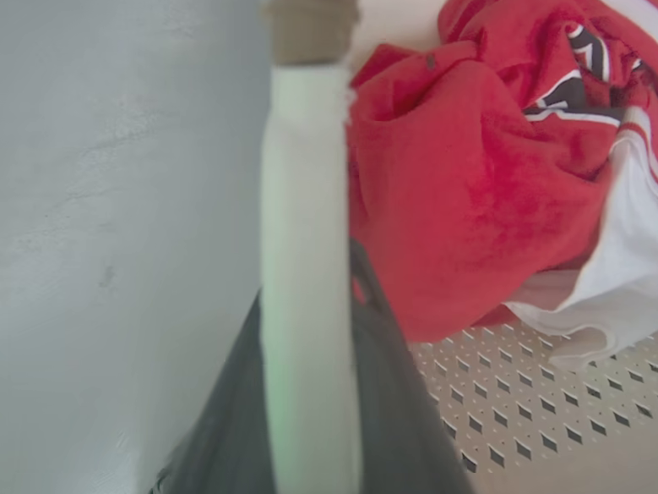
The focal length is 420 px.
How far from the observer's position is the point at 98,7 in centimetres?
19.2

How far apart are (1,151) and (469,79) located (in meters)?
0.236

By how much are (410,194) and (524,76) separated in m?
0.073

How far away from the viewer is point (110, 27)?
19.7 centimetres

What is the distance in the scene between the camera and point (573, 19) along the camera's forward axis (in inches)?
6.37

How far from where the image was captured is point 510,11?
16.1cm

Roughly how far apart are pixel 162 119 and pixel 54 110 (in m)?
0.054

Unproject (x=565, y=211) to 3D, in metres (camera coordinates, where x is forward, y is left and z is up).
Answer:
(0.156, -0.090, 0.013)

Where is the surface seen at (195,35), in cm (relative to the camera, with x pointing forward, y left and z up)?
(20.4, 6.8, 10.8)

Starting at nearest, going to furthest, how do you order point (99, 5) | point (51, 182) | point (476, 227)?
1. point (476, 227)
2. point (99, 5)
3. point (51, 182)

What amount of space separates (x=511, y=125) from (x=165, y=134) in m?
0.176

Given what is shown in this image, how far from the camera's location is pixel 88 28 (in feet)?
0.640

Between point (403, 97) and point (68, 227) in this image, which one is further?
point (68, 227)

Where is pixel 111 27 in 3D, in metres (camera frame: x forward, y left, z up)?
(0.197, 0.108, 0.109)

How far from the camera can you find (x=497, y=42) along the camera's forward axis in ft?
0.526

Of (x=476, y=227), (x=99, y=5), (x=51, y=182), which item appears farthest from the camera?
(x=51, y=182)

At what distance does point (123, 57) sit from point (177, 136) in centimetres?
4.7

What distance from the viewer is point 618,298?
193 mm

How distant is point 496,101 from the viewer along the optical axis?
0.512ft

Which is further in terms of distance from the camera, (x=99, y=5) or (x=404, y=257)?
(x=99, y=5)

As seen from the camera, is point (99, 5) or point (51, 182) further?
point (51, 182)

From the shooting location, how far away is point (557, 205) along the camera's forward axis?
0.512 ft

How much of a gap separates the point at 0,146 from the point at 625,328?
1.099 ft
